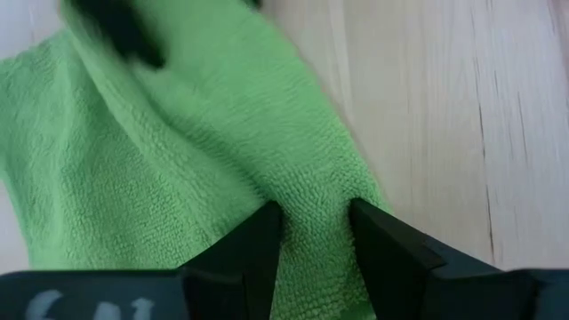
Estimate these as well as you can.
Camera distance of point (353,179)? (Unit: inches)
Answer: 4.1 in or so.
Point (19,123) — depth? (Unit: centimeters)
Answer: Roughly 12.8 cm from the viewpoint.
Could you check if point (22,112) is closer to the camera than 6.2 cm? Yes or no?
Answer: No.
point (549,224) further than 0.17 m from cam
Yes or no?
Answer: No.
